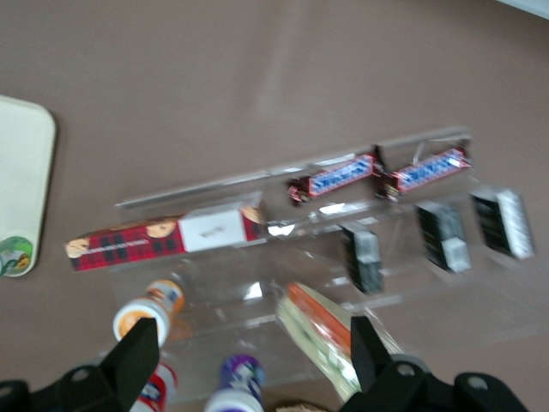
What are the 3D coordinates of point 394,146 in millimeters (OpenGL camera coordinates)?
(173, 90, -493)

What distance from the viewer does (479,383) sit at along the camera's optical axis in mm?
88

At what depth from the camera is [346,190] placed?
0.49 m

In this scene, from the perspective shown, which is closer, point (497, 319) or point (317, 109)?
point (317, 109)

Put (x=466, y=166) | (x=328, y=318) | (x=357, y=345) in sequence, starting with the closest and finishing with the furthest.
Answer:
(x=357, y=345), (x=328, y=318), (x=466, y=166)

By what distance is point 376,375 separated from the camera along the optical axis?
0.335ft

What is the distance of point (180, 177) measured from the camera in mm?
501

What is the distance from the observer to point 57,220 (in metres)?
0.51

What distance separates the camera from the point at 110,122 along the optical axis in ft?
1.62

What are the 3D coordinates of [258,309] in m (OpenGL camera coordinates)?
(-0.031, -0.162, -0.520)

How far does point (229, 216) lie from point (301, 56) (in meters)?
0.26

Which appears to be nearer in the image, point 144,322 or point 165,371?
point 144,322

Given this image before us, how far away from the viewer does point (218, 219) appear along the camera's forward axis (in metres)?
0.40

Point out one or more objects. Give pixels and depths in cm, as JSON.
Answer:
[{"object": "longer narrow wrapped sandwich", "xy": [322, 336], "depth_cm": 32.0}]

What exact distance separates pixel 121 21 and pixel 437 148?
1.646 feet

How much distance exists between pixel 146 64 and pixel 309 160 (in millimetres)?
280

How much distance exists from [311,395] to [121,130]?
51.6 cm

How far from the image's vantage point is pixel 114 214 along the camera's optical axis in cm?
50.7
